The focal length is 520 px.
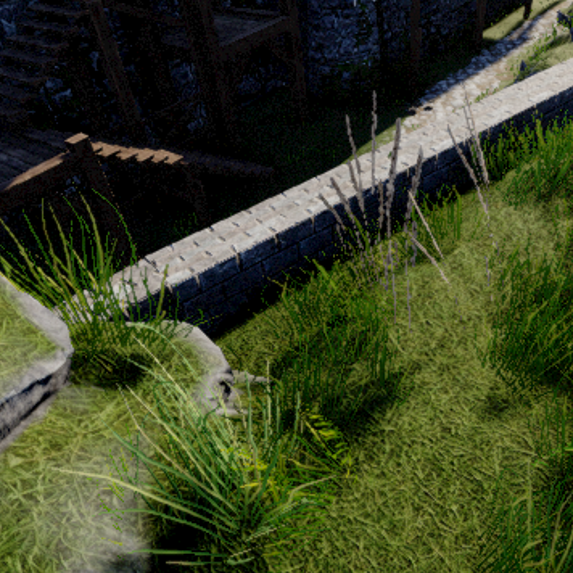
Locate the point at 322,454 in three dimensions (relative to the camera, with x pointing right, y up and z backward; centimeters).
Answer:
(19, -87, -257)

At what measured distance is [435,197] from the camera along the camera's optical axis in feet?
17.3

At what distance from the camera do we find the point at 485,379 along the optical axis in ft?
9.18

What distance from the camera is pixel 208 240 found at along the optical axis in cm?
433

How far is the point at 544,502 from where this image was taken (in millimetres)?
2184

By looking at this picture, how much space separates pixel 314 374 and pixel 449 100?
15697 mm

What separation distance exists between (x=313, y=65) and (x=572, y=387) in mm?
17011

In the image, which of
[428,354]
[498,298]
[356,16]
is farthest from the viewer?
[356,16]

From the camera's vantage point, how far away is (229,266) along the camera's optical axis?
4.15 meters

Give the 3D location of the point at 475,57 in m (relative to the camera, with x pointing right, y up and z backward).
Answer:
(6.97, 8.25, -19.12)

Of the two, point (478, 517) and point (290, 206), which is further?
point (290, 206)

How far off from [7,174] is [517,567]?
9719mm

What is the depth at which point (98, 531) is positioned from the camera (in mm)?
2135

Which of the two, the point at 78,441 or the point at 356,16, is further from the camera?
the point at 356,16

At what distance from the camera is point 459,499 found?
2267 mm

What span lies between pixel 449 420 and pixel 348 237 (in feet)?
8.18

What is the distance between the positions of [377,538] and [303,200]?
3.08 m

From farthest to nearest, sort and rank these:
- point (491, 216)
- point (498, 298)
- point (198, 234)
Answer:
point (198, 234), point (491, 216), point (498, 298)

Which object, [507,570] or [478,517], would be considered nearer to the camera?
[507,570]

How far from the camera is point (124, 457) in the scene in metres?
2.44

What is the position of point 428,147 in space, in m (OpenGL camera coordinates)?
(1.41, 1.33, -5.07)

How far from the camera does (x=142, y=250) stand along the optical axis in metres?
12.4

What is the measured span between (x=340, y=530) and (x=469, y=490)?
2.09ft
